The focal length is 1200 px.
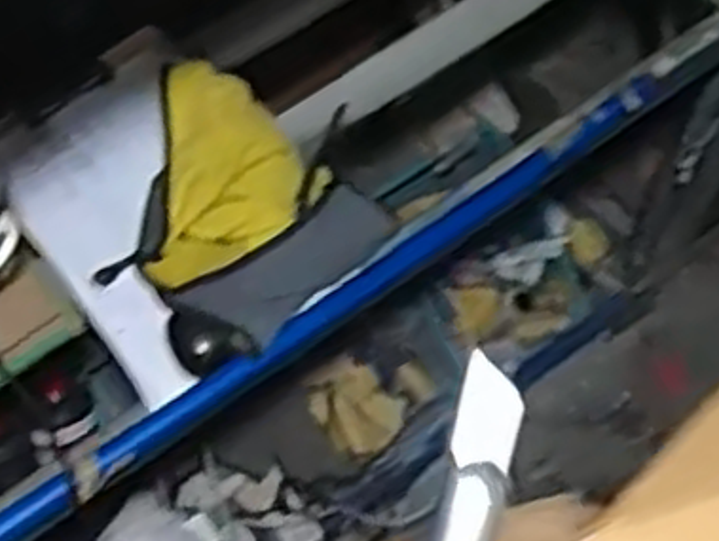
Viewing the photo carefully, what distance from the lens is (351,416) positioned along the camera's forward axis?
64.33 inches

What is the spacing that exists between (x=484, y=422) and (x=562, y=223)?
1384mm

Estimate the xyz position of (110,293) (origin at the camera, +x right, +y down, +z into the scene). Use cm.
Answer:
(-22.0, 2.0, 104.0)

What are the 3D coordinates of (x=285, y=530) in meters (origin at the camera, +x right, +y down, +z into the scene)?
(-0.093, 0.322, 1.476)

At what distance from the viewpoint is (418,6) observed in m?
1.326

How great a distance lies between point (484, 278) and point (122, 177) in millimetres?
728

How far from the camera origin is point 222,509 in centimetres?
152.4

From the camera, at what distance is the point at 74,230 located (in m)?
1.051

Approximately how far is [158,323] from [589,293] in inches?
38.18

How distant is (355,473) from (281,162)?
1.976ft

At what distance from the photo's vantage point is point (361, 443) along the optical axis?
1666 mm

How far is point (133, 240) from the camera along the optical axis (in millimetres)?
1053

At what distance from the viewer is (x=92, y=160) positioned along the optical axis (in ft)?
3.495

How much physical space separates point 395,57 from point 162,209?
0.296m

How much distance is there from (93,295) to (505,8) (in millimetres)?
538

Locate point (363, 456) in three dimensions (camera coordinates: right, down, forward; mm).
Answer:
(3, 242, 1570)

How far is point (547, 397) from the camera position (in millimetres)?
1906

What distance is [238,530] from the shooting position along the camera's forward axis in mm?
1469
